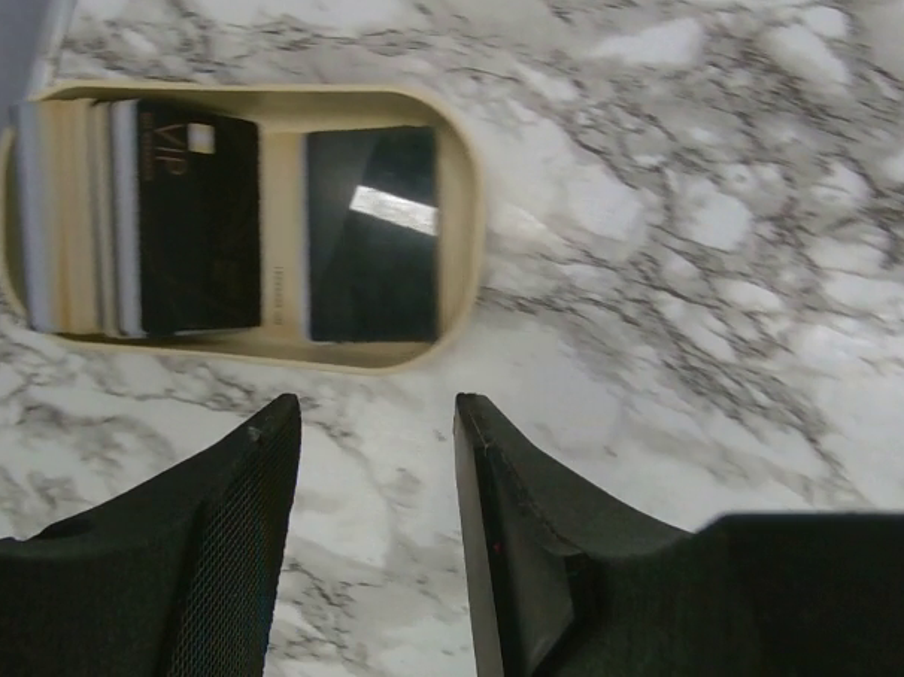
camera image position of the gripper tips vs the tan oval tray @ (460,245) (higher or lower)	lower
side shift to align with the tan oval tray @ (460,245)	right 1 inch
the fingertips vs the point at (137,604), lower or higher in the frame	higher
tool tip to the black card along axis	4 inches
